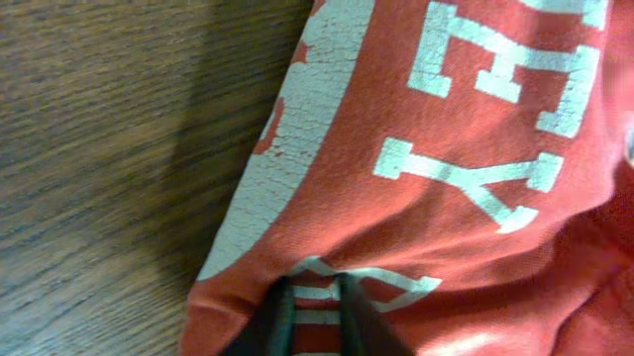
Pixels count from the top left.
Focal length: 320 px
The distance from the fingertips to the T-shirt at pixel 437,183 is 5 centimeters.
